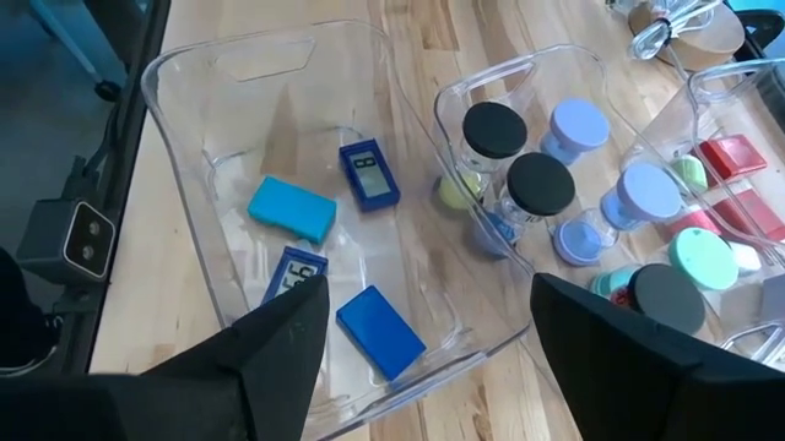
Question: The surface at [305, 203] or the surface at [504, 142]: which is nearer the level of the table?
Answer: The surface at [305, 203] is lower.

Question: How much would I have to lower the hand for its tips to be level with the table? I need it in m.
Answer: The drop is 0.204 m.

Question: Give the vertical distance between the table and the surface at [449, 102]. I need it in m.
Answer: It's 0.097 m up.

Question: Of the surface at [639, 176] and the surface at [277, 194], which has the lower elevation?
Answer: It's the surface at [277, 194].

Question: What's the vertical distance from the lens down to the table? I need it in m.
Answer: It's 0.307 m up.

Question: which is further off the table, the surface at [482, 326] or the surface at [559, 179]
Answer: The surface at [559, 179] is higher.

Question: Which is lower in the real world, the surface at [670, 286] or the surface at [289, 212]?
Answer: It's the surface at [289, 212].

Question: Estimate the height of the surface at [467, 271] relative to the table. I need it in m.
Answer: Its height is 0.000 m.

